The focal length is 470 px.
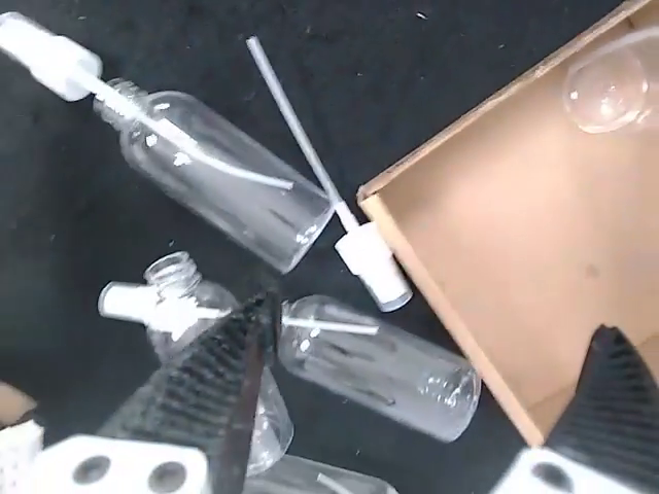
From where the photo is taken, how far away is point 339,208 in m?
0.22

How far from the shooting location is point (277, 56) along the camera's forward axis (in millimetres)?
216

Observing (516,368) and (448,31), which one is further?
(516,368)

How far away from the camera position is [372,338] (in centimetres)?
21.6

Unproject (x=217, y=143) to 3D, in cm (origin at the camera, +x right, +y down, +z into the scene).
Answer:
(-4.4, -4.1, 19.5)

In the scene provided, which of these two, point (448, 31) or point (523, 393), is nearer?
point (448, 31)

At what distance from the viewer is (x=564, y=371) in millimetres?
243

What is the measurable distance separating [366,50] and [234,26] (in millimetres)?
61

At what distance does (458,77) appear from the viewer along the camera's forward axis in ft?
0.71

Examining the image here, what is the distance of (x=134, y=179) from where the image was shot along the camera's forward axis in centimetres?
23.1

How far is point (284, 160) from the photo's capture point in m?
0.23

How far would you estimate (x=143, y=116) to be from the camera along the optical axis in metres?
0.19

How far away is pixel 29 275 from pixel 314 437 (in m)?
0.17

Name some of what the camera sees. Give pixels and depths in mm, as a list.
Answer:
- cardboard box (494,237): 229 mm
- bottle (381,365): 215 mm

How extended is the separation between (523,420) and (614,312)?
88 mm

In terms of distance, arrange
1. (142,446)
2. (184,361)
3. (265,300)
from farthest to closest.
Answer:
1. (265,300)
2. (184,361)
3. (142,446)

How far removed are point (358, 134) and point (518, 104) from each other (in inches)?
2.91

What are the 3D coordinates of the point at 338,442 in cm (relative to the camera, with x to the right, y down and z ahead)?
(0.8, 11.0, 25.8)
